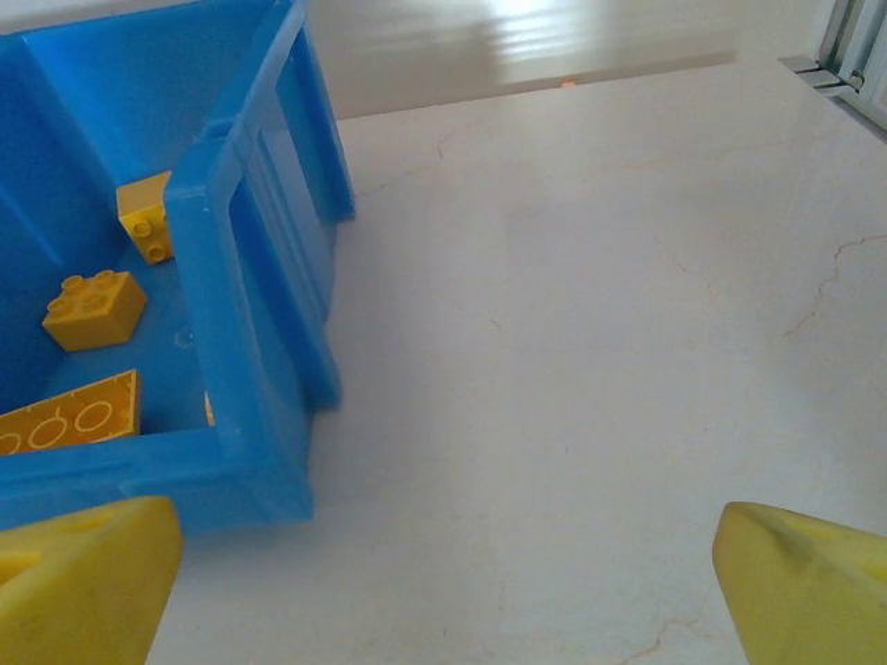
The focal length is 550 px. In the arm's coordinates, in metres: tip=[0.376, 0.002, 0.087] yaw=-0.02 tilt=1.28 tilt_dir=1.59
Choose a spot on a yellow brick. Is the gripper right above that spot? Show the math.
Yellow brick: at (140, 208)
Spot straight below the gripper: (484, 658)
Offset right in the picture ≈ -0.169 m
Offset up in the picture ≈ 0.206 m
Picture right, in the arm's axes = (cos(yaw), sin(yaw)) = (cos(-0.02), sin(-0.02)) = (1.000, -0.020)
Picture up, in the arm's axes = (-sin(yaw), cos(yaw)) = (0.020, 1.000)
Move = offset right × picture right + offset up × picture up = -0.169 × (1.000, -0.020) + 0.206 × (0.020, 1.000) = (-0.165, 0.209) m
New position = tip + move = (0.376, 0.002) + (-0.165, 0.209) = (0.211, 0.211) m
Length of the move = √((-0.165)² + 0.209²) = 0.266 m
Lined up (within 0.02 m)? 0.266 ≥ 0.02, so no
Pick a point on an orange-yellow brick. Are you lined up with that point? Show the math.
Orange-yellow brick: at (100, 412)
Spot straight below the gripper: (484, 658)
Offset right in the picture ≈ -0.139 m
Offset up in the picture ≈ 0.079 m
Picture right, in the arm's axes = (cos(yaw), sin(yaw)) = (cos(-0.02), sin(-0.02)) = (1.000, -0.020)
Picture up, in the arm's axes = (-sin(yaw), cos(yaw)) = (0.020, 1.000)
Move = offset right × picture right + offset up × picture up = -0.139 × (1.000, -0.020) + 0.079 × (0.020, 1.000) = (-0.137, 0.082) m
New position = tip + move = (0.376, 0.002) + (-0.137, 0.082) = (0.239, 0.084) m
Length of the move = √((-0.137)² + 0.082²) = 0.160 m
Lined up (within 0.02 m)? 0.160 ≥ 0.02, so no
